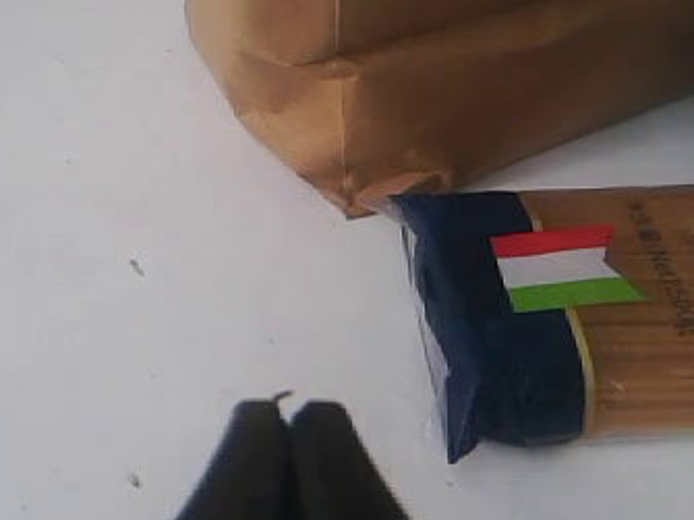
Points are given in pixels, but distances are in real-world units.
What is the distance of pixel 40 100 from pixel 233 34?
9.3 centimetres

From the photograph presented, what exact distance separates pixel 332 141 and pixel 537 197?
6.7 cm

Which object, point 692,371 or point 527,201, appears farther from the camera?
point 527,201

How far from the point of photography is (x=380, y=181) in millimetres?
338

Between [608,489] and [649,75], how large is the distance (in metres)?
0.158

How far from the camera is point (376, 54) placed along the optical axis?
0.301 m

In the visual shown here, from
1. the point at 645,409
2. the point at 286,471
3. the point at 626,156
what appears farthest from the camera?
the point at 626,156

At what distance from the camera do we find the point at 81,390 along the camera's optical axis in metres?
0.289

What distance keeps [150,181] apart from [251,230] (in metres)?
0.044

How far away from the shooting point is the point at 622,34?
34.0cm

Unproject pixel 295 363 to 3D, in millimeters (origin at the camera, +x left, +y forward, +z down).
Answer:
(15, 300, 30)

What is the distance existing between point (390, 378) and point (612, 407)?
61 millimetres

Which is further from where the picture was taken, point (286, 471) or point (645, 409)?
point (645, 409)

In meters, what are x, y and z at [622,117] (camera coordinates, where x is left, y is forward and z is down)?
(-0.100, 0.377, -0.052)

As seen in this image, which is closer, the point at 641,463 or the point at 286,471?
the point at 286,471

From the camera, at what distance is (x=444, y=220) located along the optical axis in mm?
311

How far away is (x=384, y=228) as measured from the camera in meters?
0.342

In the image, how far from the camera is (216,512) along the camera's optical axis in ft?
0.297

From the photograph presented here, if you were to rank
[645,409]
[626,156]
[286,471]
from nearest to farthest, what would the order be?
[286,471] < [645,409] < [626,156]

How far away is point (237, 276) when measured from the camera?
323 mm

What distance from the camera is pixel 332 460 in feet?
0.331

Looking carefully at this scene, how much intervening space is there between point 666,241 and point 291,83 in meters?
0.123

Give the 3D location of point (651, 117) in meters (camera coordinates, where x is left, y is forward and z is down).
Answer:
(-0.114, 0.391, -0.054)
